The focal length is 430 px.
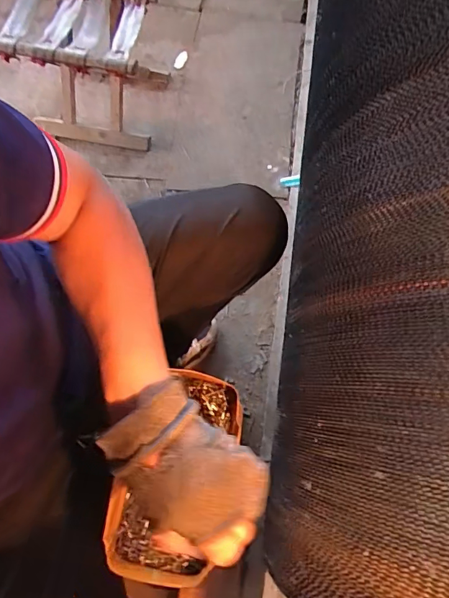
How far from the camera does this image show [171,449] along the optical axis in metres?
0.344

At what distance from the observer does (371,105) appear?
444 millimetres

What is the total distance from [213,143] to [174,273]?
0.621 meters

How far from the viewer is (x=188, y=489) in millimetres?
331

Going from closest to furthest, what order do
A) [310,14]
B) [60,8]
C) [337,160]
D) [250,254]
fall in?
[337,160] → [250,254] → [60,8] → [310,14]

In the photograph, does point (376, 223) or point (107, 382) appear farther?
point (376, 223)

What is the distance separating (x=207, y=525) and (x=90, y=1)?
3.300ft

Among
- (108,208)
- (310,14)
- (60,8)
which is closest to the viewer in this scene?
(108,208)

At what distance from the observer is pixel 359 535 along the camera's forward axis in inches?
13.56

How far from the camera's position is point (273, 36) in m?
1.163

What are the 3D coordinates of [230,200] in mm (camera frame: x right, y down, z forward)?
(8, -145, 618)

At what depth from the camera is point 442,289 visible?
0.336 metres

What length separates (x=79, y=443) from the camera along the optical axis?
1.815ft

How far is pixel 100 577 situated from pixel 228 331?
48.8 cm

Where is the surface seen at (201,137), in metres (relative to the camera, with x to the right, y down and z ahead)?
(-0.059, -0.416, 1.076)

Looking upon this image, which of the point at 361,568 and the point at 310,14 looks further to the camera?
the point at 310,14

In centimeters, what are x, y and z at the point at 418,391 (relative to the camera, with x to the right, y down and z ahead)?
(14.5, 6.8, 33.3)

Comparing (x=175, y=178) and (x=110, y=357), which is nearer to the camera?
(x=110, y=357)

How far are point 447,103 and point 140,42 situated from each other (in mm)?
1059

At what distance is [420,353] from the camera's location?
33.8 centimetres

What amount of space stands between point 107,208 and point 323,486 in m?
0.314

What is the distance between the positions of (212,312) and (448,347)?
0.434 m

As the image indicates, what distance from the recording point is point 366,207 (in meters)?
0.418
